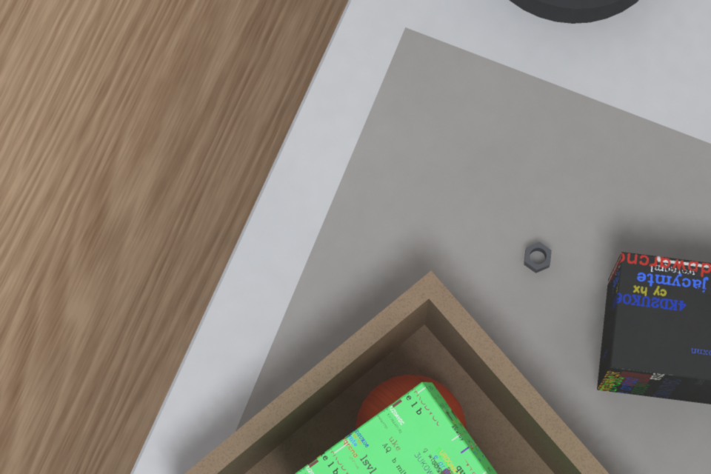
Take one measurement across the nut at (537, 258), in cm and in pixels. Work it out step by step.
Actual size: about 2.0 cm
Edge pixels: (536, 272), (539, 242)
Size in pixels = sqrt((539 - 536)^2 + (272 - 242)^2) = 30 px
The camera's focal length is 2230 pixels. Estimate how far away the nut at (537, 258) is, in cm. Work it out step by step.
Depth = focal length * actual size / size in pixels = 2230 * 2.0 / 30 = 148.7 cm
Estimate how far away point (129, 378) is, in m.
2.156
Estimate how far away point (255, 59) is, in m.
2.238
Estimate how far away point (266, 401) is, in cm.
138.2
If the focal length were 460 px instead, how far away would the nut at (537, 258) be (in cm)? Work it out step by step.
Depth = focal length * actual size / size in pixels = 460 * 2.0 / 30 = 30.7 cm
